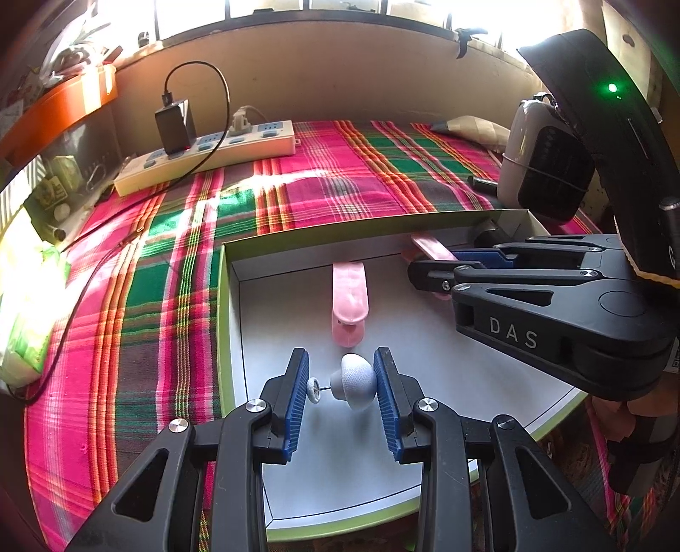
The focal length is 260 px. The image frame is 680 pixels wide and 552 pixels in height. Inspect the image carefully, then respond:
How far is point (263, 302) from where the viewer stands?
155 millimetres

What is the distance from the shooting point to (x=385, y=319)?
0.497 feet

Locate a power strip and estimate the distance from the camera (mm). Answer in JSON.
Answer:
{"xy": [204, 154], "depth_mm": 252}

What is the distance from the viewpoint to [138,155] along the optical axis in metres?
0.359

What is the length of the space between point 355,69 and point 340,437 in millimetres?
532

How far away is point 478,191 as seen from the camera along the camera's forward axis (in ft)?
0.850

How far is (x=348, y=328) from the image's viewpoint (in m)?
0.131

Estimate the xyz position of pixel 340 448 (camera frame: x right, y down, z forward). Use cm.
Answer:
(0.0, 7.6, 10.8)

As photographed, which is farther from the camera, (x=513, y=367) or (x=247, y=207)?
(x=247, y=207)

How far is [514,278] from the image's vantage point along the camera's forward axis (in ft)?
0.270

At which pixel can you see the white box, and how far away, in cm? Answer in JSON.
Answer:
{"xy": [231, 271], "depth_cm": 14.6}

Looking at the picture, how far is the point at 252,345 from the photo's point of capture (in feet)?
0.451

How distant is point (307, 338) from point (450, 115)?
22.37 inches

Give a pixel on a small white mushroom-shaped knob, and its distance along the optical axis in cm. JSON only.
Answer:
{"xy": [353, 387], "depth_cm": 10.1}

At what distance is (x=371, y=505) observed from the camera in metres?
0.089

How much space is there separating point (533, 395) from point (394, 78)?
53.4 centimetres

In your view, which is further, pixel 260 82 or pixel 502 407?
pixel 260 82

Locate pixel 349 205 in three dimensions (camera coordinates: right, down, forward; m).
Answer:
(0.009, -0.073, 0.220)

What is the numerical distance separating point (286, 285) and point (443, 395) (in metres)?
0.113

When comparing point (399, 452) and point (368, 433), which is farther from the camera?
point (368, 433)
